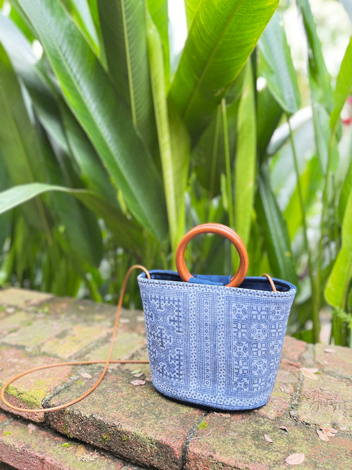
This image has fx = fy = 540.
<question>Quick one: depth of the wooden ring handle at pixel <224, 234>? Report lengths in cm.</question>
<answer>82.0 centimeters</answer>
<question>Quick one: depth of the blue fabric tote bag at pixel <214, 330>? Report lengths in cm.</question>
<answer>81.3 centimeters</answer>
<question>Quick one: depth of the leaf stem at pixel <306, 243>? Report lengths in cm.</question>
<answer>116.5 centimeters</answer>
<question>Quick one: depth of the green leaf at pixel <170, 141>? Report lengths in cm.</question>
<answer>111.1 centimeters</answer>
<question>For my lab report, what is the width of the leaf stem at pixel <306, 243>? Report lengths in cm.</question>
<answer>0.9 centimeters</answer>
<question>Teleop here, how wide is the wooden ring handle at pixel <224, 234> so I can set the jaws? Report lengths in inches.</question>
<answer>4.2 inches</answer>
